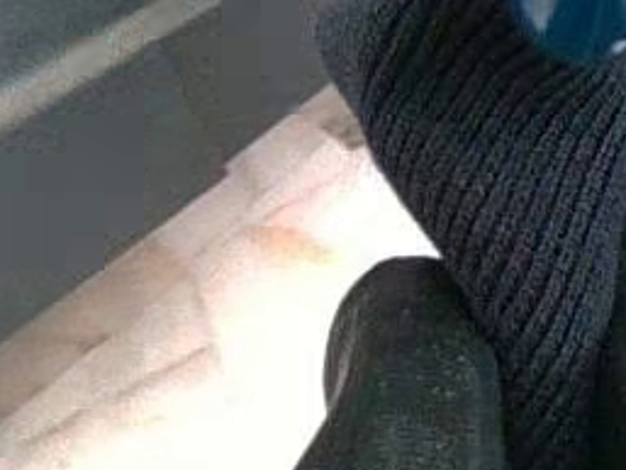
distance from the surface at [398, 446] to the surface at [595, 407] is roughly 1.8 cm
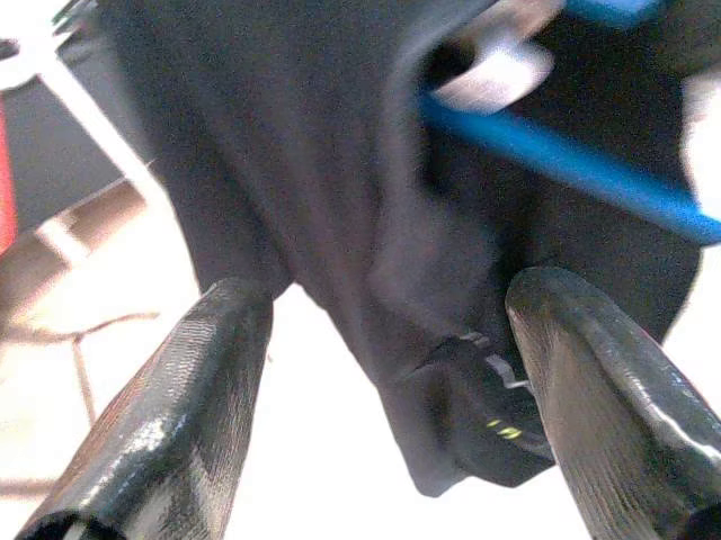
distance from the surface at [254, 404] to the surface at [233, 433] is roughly 1.2 cm
